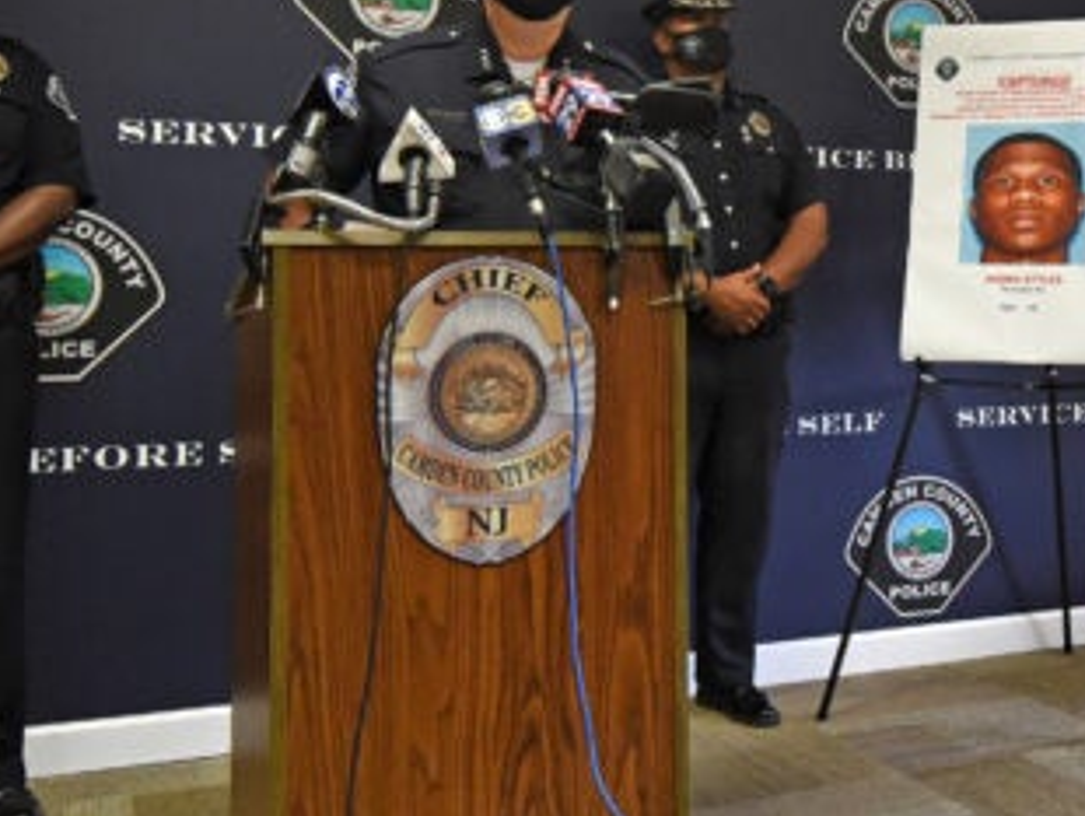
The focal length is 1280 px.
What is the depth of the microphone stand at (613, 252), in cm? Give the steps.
Edges: (616, 192), (613, 311)
Real size across the line of sight ≈ 15.1 cm
Size in the image = sqrt((616 - 613)^2 + (311 - 192)^2) = 119 px
Distance from the camera = focal length * real size / size in the image = 1280 * 15.1 / 119 = 162.4 cm
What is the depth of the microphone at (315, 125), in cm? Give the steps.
Edges: (350, 59), (285, 191)
Real size across the line of sight ≈ 18.9 cm
Size in the image = sqrt((350 - 285)^2 + (191 - 59)^2) = 147 px
Distance from the camera = focal length * real size / size in the image = 1280 * 18.9 / 147 = 164.6 cm
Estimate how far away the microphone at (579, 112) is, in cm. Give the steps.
Edges: (537, 106), (622, 106)
Real size across the line of sight ≈ 11.4 cm
Size in the image = 622 - 537 = 85 px
Distance from the camera = focal length * real size / size in the image = 1280 * 11.4 / 85 = 171.7 cm
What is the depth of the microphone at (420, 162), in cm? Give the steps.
Edges: (434, 129), (400, 226)
Real size across the line of sight ≈ 12.5 cm
Size in the image = sqrt((434 - 400)^2 + (226 - 129)^2) = 103 px
Distance from the camera = focal length * real size / size in the image = 1280 * 12.5 / 103 = 155.3 cm
